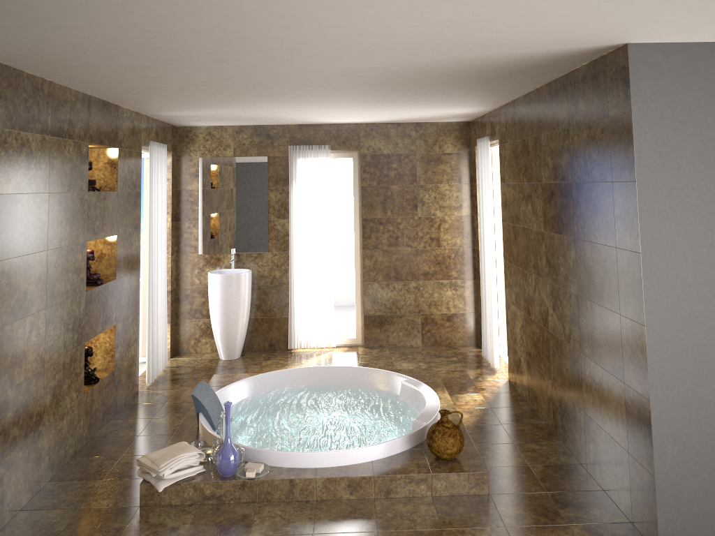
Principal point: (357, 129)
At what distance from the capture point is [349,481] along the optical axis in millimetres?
3470

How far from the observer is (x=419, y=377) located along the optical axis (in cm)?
522

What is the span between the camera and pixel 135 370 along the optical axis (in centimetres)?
532

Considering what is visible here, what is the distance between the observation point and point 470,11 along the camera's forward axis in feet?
8.17

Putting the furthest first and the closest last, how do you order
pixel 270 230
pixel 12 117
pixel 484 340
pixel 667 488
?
pixel 270 230
pixel 484 340
pixel 12 117
pixel 667 488

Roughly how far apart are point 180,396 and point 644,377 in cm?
387

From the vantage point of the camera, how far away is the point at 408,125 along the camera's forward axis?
22.6ft

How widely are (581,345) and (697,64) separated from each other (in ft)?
6.08

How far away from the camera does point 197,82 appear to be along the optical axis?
4.04 m

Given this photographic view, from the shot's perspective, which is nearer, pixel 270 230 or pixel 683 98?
pixel 683 98

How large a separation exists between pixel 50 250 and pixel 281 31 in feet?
7.47

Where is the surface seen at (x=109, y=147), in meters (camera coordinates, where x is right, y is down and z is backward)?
(-2.03, 0.15, -4.93)

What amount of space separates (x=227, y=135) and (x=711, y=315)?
200 inches

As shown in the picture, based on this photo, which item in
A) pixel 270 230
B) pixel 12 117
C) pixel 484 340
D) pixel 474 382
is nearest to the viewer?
pixel 12 117

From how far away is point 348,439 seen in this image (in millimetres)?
4085

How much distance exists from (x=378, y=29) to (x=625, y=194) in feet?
5.21

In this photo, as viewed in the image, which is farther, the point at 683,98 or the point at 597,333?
the point at 597,333

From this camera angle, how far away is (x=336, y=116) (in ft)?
20.4

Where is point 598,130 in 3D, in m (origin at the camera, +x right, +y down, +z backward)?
(1.39, 0.01, -3.50)

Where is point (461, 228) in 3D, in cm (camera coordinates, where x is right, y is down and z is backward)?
(117, 112, -681)

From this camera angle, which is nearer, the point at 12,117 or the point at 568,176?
the point at 12,117

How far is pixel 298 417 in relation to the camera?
177 inches

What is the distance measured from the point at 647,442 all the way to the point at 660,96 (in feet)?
5.66
